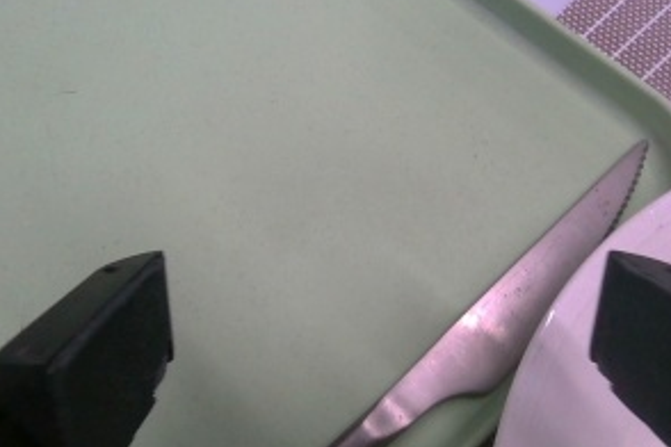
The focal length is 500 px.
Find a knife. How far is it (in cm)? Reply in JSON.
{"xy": [489, 350], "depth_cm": 15.0}
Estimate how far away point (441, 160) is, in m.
0.17
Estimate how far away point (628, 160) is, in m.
0.16
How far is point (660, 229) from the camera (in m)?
0.12
